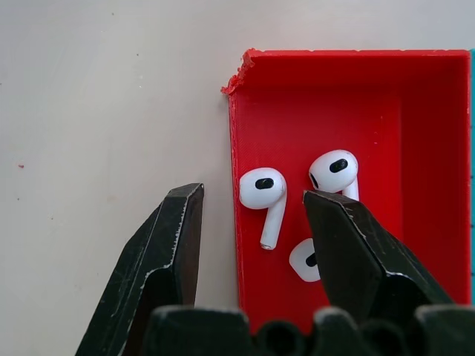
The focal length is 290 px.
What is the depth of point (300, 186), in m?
0.115
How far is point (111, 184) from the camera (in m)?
0.108
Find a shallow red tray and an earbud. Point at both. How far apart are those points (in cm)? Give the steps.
Shallow red tray: at (390, 107), depth ≈ 11.7 cm
Earbud: at (334, 170), depth ≈ 10.3 cm
Gap across the image ≈ 3.8 cm
Depth gap = 11.7 - 10.3 = 1.4 cm
Straight-line distance = √(gap across the image² + depth gap²) = √(3.8² + 1.4²) = 4.0 cm
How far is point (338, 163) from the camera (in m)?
0.102
